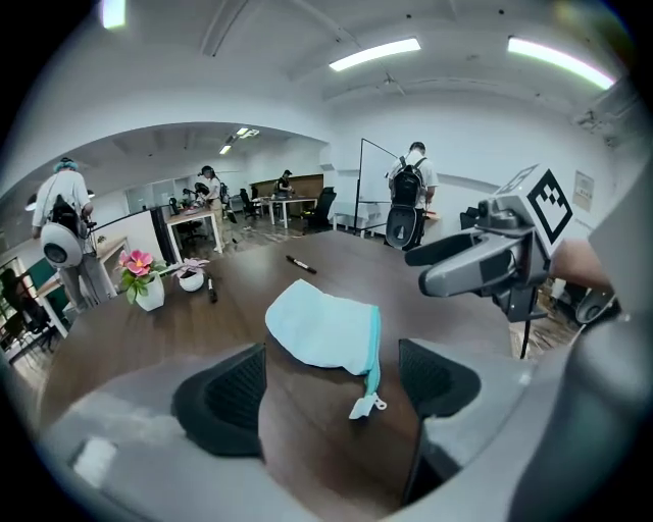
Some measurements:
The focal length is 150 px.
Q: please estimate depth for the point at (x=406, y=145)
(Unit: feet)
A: 7.2ft
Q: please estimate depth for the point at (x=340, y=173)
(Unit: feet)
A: 10.6ft
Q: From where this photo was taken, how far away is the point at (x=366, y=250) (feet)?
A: 1.9ft
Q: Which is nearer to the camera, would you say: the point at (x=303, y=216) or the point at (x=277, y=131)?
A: the point at (x=277, y=131)
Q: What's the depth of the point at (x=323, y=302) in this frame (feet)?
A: 0.9ft
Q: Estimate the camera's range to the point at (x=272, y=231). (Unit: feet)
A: 11.4ft
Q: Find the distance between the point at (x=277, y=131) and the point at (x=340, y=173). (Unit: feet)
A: 5.3ft
